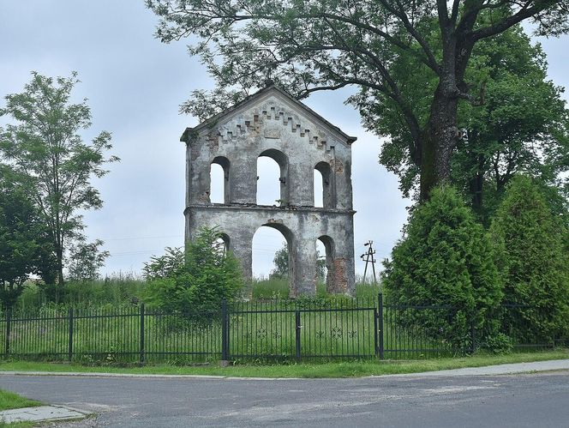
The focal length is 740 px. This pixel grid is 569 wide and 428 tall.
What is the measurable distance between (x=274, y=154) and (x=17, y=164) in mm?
14762

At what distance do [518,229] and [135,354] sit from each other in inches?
449

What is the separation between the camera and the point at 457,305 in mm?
18906

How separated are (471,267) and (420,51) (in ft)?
41.5

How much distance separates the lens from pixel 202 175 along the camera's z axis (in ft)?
108

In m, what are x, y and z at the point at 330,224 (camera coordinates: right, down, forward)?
(2.16, 0.48, 34.78)

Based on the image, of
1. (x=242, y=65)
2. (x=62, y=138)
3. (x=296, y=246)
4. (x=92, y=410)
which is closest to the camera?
(x=92, y=410)

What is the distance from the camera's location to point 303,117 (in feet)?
115

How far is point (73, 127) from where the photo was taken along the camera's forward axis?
134 ft

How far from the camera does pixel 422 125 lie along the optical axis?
113 feet

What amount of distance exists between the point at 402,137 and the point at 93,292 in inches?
697

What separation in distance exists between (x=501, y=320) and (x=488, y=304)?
4.51ft

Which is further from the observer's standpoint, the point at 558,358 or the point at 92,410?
the point at 558,358

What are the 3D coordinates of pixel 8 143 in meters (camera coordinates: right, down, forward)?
(-14.76, -3.75, 39.47)

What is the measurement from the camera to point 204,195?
32.8 metres

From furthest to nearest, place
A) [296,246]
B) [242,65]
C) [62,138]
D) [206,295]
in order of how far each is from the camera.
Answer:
[62,138], [296,246], [242,65], [206,295]

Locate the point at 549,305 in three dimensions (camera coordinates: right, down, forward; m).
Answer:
(7.15, 2.47, 19.94)

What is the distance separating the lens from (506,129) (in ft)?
119

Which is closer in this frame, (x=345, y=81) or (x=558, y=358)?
(x=558, y=358)

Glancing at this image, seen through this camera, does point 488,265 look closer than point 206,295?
Yes

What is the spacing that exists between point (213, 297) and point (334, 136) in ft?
49.3

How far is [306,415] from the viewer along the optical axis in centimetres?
1005

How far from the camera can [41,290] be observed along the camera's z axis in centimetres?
3797
